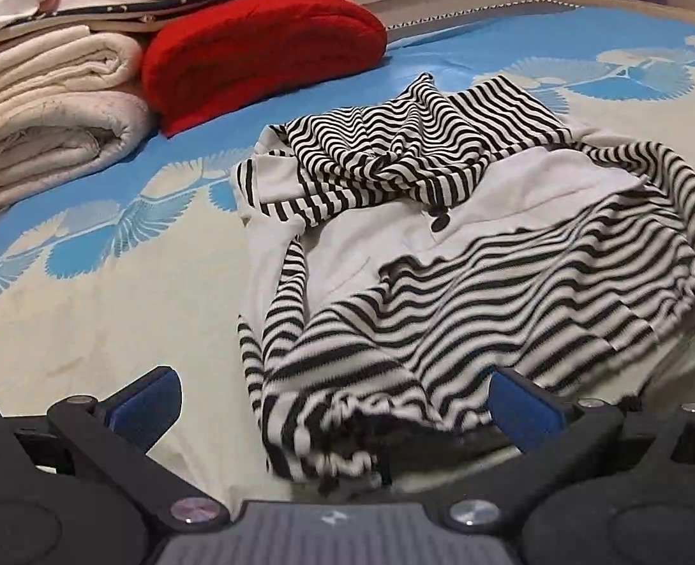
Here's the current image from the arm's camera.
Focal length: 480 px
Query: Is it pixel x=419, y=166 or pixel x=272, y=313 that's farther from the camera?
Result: pixel x=419, y=166
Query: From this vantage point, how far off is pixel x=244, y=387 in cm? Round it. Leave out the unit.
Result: 34
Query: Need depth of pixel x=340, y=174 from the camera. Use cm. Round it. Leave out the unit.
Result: 52
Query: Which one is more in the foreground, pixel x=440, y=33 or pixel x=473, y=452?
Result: pixel x=473, y=452
